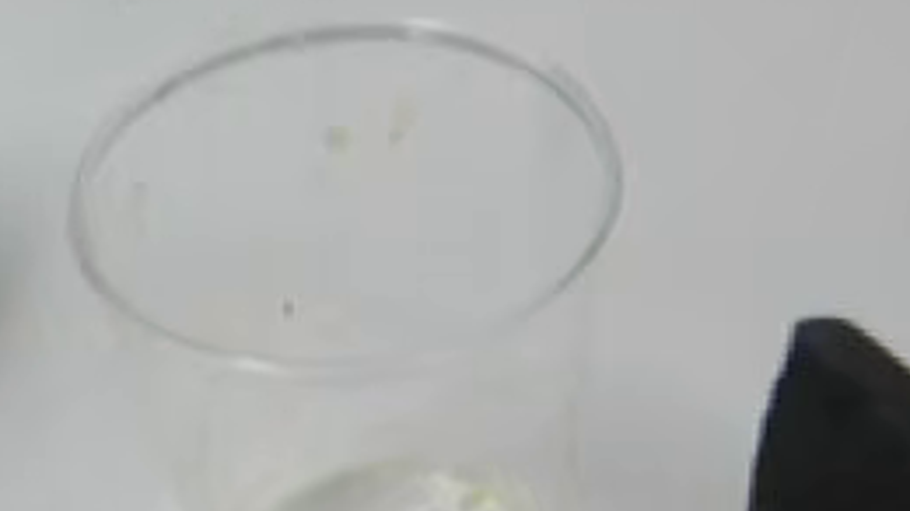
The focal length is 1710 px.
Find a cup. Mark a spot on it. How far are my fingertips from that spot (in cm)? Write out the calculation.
Where the fingertips would meet: at (351, 477), depth ≈ 12.1 cm
Cup: at (341, 232), depth ≈ 26.7 cm
Ahead = object depth - fingertip depth = 26.7 - 12.1 = 14.6 cm
Right of the fingertips ≈ -0.3 cm
Down from the fingertips ≈ -0.7 cm
Total distance = sqrt(ahead^2 + right^2 + down^2) = sqrt(14.6^2 + (-0.3)^2 + (-0.7)^2) = 14.6 cm
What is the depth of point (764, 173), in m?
0.357
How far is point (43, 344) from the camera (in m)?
0.332
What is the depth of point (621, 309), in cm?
32.9
